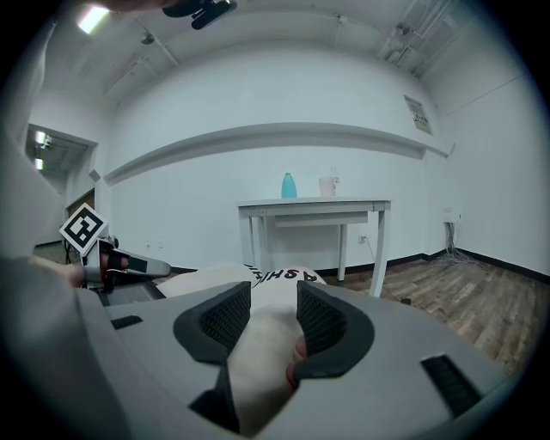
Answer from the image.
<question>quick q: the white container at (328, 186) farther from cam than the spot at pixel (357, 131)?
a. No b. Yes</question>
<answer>a. No</answer>
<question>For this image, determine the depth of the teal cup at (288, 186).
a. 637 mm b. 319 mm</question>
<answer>a. 637 mm</answer>
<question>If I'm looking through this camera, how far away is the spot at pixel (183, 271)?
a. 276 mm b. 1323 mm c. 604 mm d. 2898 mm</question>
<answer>b. 1323 mm</answer>
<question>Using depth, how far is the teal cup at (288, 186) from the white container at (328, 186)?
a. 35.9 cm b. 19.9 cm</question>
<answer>b. 19.9 cm</answer>
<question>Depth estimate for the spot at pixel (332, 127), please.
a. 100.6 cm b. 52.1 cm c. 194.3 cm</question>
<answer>a. 100.6 cm</answer>
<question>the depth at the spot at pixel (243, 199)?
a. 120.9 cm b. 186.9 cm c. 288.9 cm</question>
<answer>a. 120.9 cm</answer>
